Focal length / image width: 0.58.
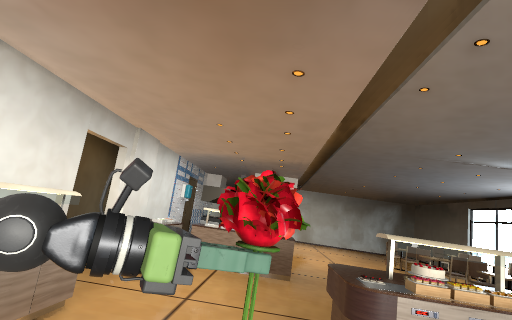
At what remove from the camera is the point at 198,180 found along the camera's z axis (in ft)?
33.447

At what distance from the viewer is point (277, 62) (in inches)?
96.06

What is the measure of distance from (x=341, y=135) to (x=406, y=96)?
115.13 inches

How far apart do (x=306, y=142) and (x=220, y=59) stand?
8.516ft

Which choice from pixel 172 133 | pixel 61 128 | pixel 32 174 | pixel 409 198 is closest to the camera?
pixel 32 174

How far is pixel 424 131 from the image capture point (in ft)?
16.155

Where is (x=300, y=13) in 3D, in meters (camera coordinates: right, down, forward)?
(0.270, -0.888, 1.821)

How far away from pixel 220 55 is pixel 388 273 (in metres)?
2.610

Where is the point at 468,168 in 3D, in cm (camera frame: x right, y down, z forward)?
(489.3, 19.6, 691.5)

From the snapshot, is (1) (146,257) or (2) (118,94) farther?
(2) (118,94)

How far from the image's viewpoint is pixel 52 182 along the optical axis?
3.600 meters

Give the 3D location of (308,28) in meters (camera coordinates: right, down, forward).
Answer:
(0.341, -0.855, 1.952)

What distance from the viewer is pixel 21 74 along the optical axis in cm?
299.9

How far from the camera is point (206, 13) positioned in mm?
1950

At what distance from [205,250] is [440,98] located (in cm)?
417.2

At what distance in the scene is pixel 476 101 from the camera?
11.938 ft

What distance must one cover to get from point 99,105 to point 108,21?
2.414m

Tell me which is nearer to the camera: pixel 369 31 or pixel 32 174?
pixel 369 31

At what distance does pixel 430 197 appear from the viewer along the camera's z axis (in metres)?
12.710

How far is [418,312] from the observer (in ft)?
7.505

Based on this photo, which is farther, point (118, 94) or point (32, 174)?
point (118, 94)

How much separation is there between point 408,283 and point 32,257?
9.558ft

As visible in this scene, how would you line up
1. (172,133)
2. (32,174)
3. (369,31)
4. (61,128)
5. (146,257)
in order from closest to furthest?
1. (146,257)
2. (369,31)
3. (32,174)
4. (61,128)
5. (172,133)
